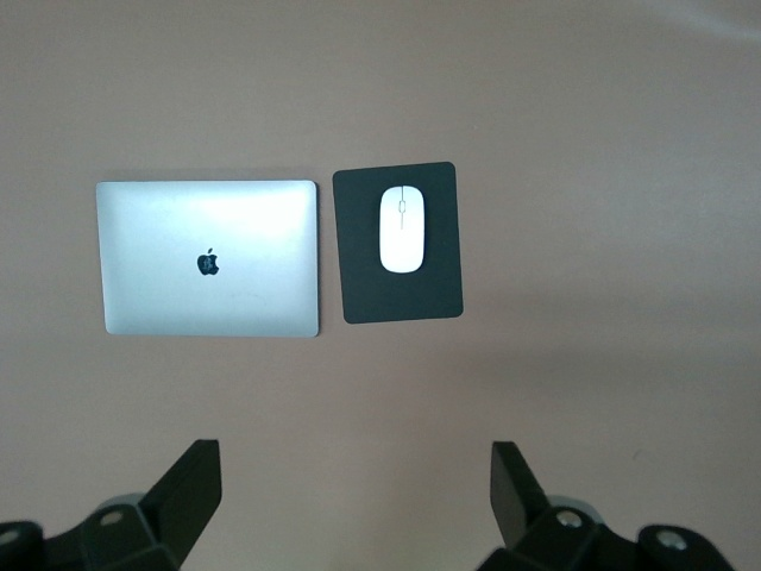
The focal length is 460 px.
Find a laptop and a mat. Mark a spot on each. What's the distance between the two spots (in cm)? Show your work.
Laptop: pixel (211, 257), depth ~ 63.0 cm
Mat: pixel (400, 297), depth ~ 63.4 cm
Difference across the image ~ 26.5 cm
Depth difference = 63.4 - 63.0 = 0.4 cm
Distance = sqrt(difference across the image**2 + depth difference**2) = sqrt(26.5**2 + 0.4**2) = 26.5 cm
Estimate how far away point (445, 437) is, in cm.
65.6
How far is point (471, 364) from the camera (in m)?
0.642
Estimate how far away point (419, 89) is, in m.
0.601
